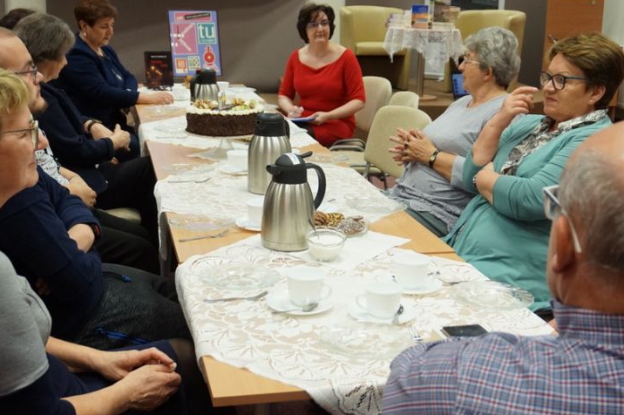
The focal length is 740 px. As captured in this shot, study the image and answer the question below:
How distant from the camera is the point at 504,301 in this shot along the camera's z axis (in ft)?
5.40

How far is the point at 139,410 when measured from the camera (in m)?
1.55

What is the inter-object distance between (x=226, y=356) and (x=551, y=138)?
1459mm

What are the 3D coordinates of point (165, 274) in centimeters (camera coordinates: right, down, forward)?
(-54, 25, 272)

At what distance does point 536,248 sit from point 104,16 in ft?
9.73

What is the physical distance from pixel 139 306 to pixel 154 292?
14 cm

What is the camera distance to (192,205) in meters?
2.37

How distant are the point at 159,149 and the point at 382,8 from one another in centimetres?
470

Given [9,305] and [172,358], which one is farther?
[172,358]

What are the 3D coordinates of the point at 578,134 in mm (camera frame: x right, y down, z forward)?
(811, -222, 2231)

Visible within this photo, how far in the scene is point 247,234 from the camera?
6.86 feet

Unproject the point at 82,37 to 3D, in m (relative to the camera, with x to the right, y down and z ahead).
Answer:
(-1.34, -0.99, 4.31)

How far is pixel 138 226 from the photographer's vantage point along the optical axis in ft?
10.3

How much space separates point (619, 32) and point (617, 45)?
535 centimetres

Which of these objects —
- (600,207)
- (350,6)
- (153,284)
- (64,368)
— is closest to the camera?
(600,207)

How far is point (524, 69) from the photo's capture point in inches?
332

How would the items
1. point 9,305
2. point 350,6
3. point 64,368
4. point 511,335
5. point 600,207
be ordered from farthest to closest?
1. point 350,6
2. point 64,368
3. point 9,305
4. point 511,335
5. point 600,207

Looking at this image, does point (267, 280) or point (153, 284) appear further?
point (153, 284)

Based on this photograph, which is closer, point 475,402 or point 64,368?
point 475,402

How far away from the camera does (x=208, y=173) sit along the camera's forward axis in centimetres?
279

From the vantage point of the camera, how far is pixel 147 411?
157 centimetres

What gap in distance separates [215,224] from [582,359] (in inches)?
55.9

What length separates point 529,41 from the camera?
8405 millimetres
